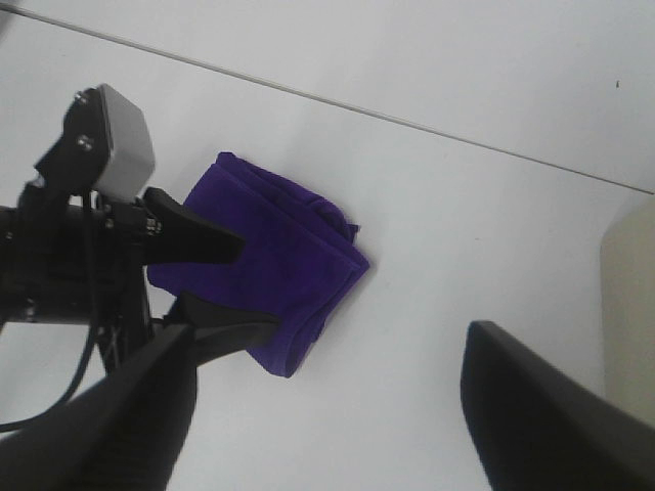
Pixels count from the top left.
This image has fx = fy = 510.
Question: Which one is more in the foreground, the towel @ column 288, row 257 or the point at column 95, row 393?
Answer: the point at column 95, row 393

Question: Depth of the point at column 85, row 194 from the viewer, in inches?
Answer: 9.9in

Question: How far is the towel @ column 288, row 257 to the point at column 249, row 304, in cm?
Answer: 5.0cm

